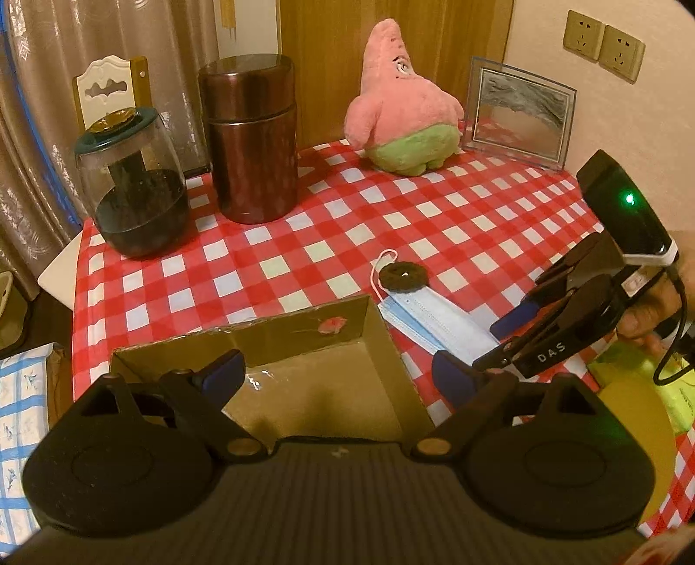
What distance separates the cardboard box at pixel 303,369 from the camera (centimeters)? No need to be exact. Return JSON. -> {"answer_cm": 27}
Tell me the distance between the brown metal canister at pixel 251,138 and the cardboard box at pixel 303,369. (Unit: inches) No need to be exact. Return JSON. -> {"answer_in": 9}
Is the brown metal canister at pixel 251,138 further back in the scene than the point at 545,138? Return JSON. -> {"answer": false}
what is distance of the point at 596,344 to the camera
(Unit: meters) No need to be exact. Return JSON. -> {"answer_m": 0.28}
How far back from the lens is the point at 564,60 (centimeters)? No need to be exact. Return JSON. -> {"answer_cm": 41}
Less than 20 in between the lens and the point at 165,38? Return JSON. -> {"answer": false}
